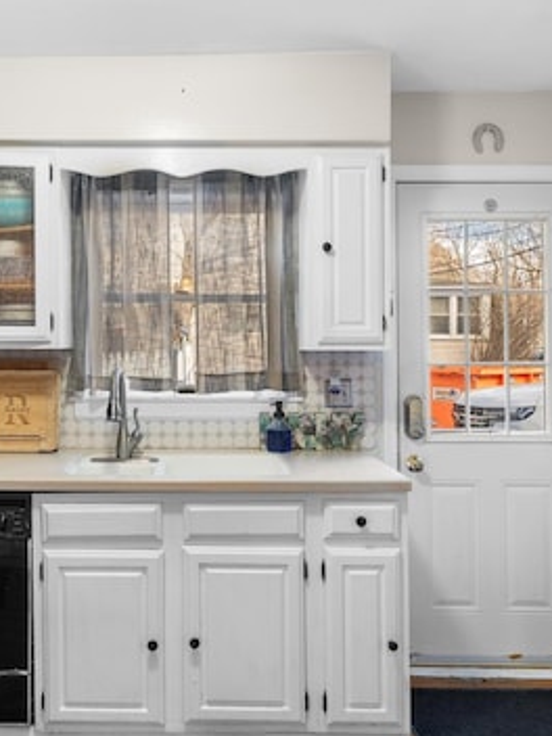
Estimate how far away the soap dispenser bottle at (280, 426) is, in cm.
285.4
